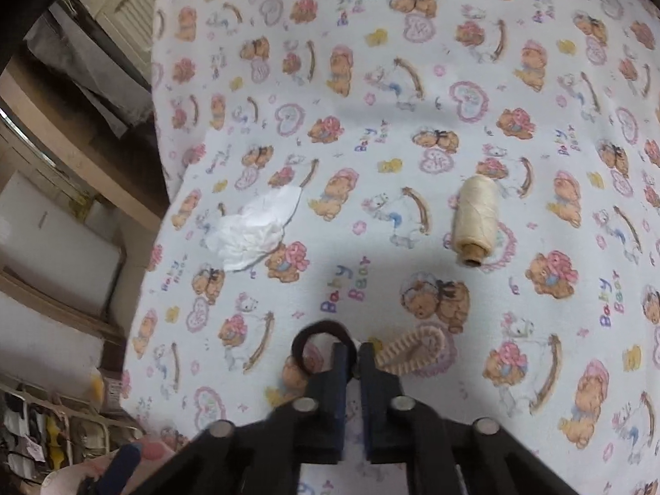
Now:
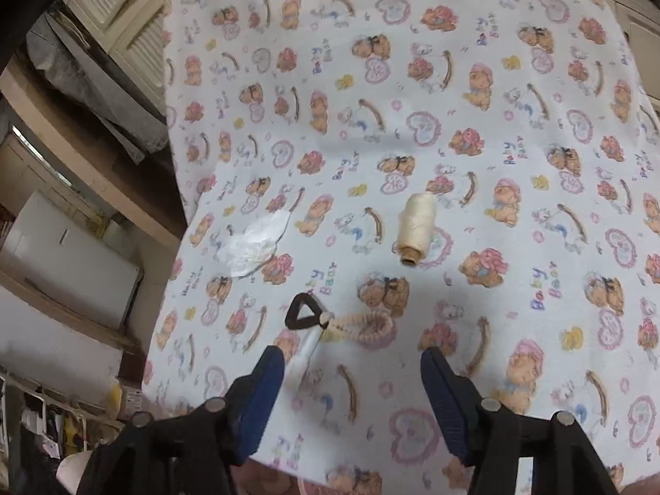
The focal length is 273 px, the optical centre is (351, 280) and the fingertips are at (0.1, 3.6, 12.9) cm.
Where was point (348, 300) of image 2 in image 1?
[390, 309]
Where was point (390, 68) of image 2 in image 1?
[435, 27]
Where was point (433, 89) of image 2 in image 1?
[483, 59]
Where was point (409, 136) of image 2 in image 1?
[452, 108]
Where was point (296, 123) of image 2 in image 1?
[308, 84]
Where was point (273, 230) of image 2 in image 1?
[280, 211]
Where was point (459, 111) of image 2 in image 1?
[509, 88]
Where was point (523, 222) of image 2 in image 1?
[586, 224]
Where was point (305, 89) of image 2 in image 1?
[324, 43]
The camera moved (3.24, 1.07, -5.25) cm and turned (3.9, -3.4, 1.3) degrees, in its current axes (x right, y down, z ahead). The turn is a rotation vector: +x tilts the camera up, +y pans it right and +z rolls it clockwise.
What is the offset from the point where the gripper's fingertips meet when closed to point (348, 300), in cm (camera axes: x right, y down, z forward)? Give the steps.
Same point in image 1: (390, 309)
Lens distortion: small
Corrected for the turn = (390, 309) rotated by (-3.9, 3.4, -1.3) degrees = (408, 327)
Shift in x = 408 − 348 = 60 px
Pixels from centre = 408 − 351 = 57 px
Depth = (focal length × move right − pixels from centre × move ahead) / shift = (273 × 3.24 − 57 × (-5.25)) / 60 = (884.52 − (-299.25)) / 60 = 1183.77 / 60 = 19.7 cm
Right of the camera = (x − centre x) × depth / focal length = (348 − 351) × 19.7 / 273 = -0.2 cm
Down from the camera = (y − centre y) × depth / focal length = (300 − 280) × 19.7 / 273 = 1.4 cm
From the fingertips = (right, down, depth) − fingertips = (-0.2, 1.4, 19.7) − (0.1, 3.6, 12.9) = (-0.3, -2.2, 6.8) cm
If I closed now, would that point be between the fingertips? no
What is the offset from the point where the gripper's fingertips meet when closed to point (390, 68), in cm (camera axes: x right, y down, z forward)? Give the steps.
Same point in image 1: (435, 27)
Lens distortion: too large to triangulate
Estimated depth ≈ 19.6 cm
Right of the camera ≈ 3.6 cm
Down from the camera ≈ -19.8 cm
From the fingertips = (right, down, depth) − fingertips = (3.6, -19.8, 19.6) − (0.1, 3.6, 12.9) = (3.5, -23.4, 6.7) cm
If I closed now, would that point be between the fingertips? no
